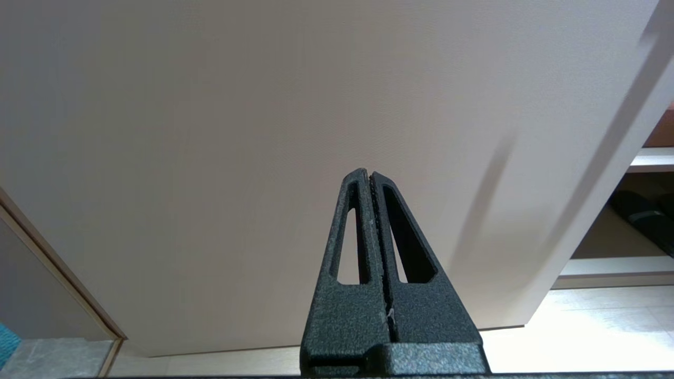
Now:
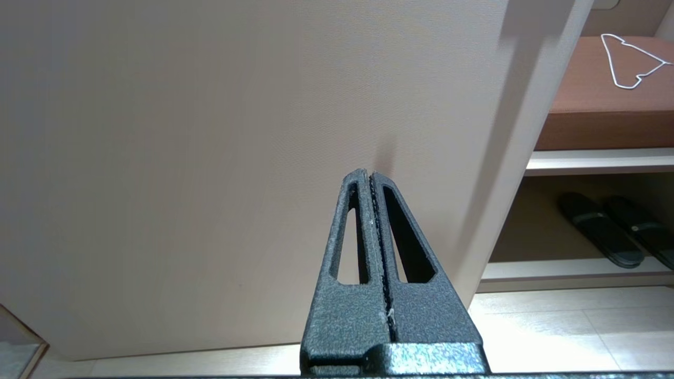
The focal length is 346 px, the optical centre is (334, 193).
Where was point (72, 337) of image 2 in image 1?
[152, 333]
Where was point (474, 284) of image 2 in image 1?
[552, 280]
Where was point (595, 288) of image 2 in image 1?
[657, 285]
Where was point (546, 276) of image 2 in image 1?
[610, 273]
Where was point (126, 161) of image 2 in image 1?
[251, 157]
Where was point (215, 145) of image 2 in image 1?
[343, 141]
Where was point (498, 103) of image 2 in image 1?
[622, 100]
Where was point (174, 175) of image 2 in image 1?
[294, 170]
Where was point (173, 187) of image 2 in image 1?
[291, 183]
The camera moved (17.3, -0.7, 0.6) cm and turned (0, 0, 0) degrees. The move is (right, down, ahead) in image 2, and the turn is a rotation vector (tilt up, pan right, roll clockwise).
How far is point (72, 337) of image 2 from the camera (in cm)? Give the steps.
Same point in image 1: (152, 333)
Lens distortion: small
Corrected for the turn = (152, 333) rotated by (0, 0, 0) degrees = (152, 333)
Disparity in x = 152 - 72 = 80 px
Pixels from centre = 152 - 334 = -182 px
Depth = (focal length * move right - pixels from centre * move ahead) / disparity = (346 * 17.3 - (-182) * 0.6) / 80 = (5985.8 - (-109.2)) / 80 = 6095 / 80 = 76.2 cm
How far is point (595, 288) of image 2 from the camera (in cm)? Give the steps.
Same point in image 1: (657, 285)
Lens distortion: small
Corrected for the turn = (657, 285) rotated by (0, 0, 0) degrees = (657, 285)
Disparity in x = 657 - 595 = 62 px
Pixels from centre = 657 - 334 = 323 px
Depth = (focal length * move right - pixels from centre * move ahead) / disparity = (346 * 17.3 - 323 * 0.6) / 62 = (5985.8 - 193.8) / 62 = 5792 / 62 = 93.4 cm
